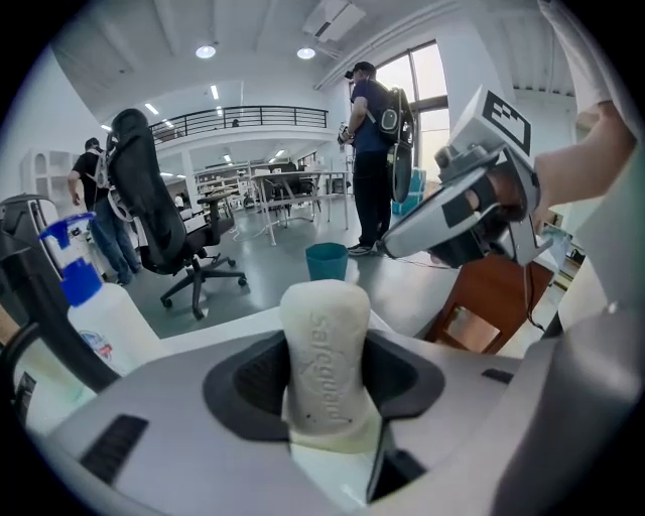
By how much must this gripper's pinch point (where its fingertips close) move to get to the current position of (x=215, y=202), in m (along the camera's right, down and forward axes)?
(-0.606, -0.360, 0.600)

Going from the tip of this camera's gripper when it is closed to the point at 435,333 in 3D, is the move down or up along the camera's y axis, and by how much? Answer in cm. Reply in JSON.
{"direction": "down", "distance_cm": 38.3}

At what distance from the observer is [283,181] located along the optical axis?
1554 mm

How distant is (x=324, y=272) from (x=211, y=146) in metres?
5.466

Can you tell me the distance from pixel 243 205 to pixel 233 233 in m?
2.842

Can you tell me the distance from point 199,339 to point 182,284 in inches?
41.79

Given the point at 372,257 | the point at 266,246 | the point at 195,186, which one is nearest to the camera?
the point at 372,257

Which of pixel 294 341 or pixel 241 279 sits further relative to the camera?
pixel 241 279

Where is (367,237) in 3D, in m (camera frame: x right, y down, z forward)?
(0.388, -0.176, 1.300)

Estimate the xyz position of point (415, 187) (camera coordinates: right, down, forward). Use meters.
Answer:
(1.649, -1.241, 2.329)

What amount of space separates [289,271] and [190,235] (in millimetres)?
691

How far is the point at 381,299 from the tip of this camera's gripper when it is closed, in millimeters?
814

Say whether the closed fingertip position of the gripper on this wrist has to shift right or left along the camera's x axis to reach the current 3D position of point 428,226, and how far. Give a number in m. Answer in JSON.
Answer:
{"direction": "right", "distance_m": 0.070}

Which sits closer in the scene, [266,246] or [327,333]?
[327,333]

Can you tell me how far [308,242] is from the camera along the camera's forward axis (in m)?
1.636

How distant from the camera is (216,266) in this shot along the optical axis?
1.024 metres

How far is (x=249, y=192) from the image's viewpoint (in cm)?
440.4

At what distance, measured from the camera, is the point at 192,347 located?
4.83 inches

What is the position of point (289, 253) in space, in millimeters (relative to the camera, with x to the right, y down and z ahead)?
(-317, -36, 1413)

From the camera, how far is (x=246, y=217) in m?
3.147

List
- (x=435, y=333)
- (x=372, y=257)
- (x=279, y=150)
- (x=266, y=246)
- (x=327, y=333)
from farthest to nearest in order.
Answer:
1. (x=279, y=150)
2. (x=266, y=246)
3. (x=372, y=257)
4. (x=435, y=333)
5. (x=327, y=333)

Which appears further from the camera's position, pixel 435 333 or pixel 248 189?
pixel 248 189

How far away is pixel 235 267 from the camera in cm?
120.5

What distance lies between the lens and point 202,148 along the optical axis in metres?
3.218

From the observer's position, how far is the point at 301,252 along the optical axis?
4.646 ft

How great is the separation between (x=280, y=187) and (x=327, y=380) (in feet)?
6.848

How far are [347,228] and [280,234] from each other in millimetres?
884
